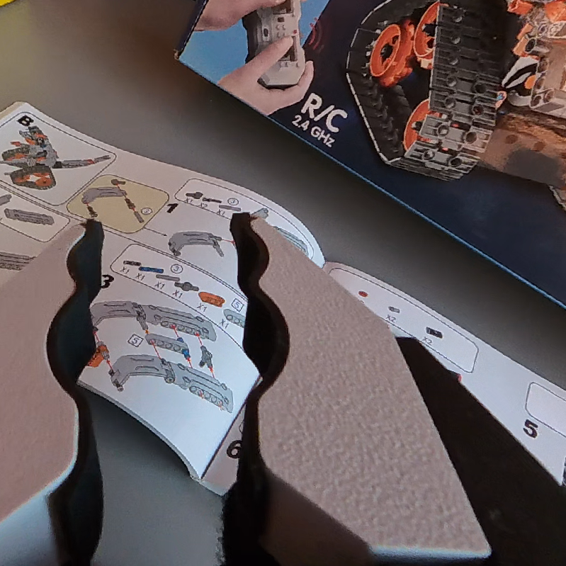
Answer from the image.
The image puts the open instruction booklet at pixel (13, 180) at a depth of 24.7 centimeters.
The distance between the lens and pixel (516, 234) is 26.5 centimeters.
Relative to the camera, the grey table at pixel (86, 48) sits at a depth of 33.3 centimeters.
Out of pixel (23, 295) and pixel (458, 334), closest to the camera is pixel (23, 295).
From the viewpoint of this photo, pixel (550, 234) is 26.0 centimeters away.
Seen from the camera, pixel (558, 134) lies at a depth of 25.3 centimeters.
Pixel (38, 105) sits 28.6 centimeters from the camera.
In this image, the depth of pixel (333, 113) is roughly 28.0 centimeters.
